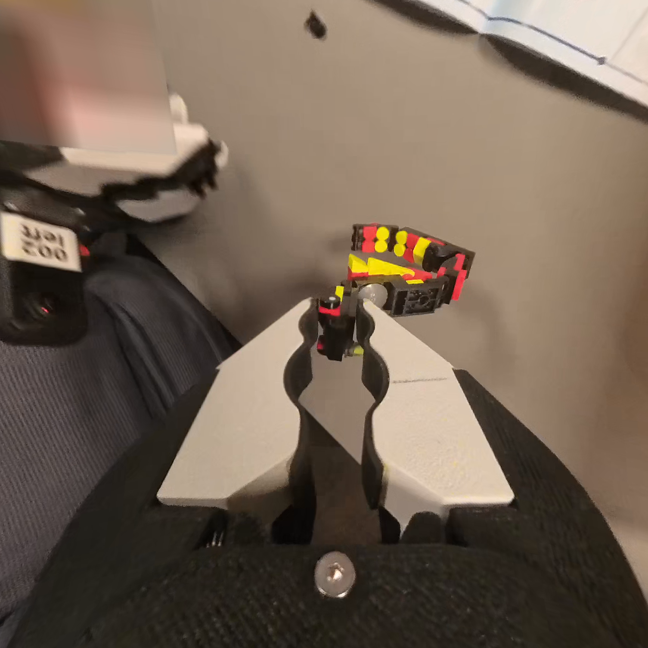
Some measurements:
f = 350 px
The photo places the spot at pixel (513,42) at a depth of 17.3 cm.
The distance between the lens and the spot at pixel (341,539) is 143.7 cm.
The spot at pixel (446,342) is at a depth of 25.3 cm.
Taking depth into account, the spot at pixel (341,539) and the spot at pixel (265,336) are 161.3 cm apart.
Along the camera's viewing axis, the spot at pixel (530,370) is 22.7 cm out.
